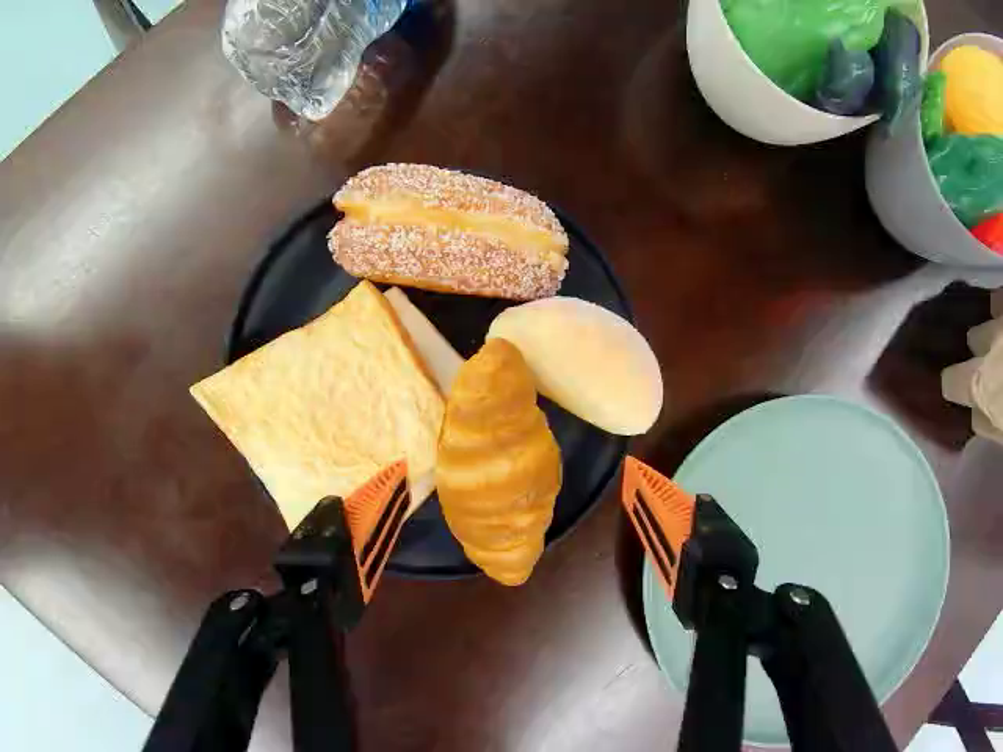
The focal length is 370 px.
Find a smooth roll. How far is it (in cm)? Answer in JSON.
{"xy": [588, 361], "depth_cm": 20.6}
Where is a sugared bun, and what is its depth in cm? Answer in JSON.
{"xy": [394, 253], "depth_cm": 19.5}
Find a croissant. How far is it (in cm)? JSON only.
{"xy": [499, 472], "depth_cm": 18.1}
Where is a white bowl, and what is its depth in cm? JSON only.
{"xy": [724, 80], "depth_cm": 23.8}
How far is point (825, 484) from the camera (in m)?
0.280
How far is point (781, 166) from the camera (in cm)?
28.9
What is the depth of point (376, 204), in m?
0.193
